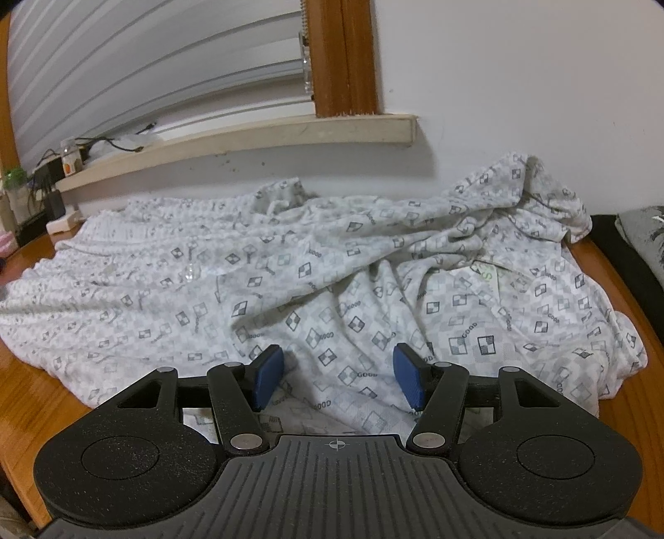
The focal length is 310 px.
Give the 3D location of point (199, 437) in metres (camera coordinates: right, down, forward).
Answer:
(-0.030, 0.034, 0.056)

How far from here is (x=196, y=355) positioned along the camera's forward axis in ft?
0.537

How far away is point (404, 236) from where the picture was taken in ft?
0.712

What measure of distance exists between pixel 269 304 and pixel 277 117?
1.178ft

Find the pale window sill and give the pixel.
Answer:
[249, 137]

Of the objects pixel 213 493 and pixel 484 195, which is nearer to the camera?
pixel 213 493

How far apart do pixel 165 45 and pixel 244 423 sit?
62.5 cm

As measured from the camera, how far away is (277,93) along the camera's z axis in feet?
1.327

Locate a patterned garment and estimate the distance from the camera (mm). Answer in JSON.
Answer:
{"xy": [332, 282], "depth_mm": 193}

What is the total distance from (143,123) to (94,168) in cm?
14.1

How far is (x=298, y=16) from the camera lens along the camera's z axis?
315 millimetres

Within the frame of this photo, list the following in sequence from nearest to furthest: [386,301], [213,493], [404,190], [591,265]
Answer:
[213,493], [386,301], [591,265], [404,190]

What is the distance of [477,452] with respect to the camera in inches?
2.06

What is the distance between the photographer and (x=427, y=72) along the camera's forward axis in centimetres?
26.2

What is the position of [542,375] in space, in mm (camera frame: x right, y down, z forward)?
(95, 45, 119)

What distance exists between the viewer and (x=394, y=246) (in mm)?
209

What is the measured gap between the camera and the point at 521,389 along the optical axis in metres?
0.076

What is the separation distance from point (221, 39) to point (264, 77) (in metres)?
0.115

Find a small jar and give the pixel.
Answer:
[69,160]

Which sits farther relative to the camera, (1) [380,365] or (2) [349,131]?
(2) [349,131]
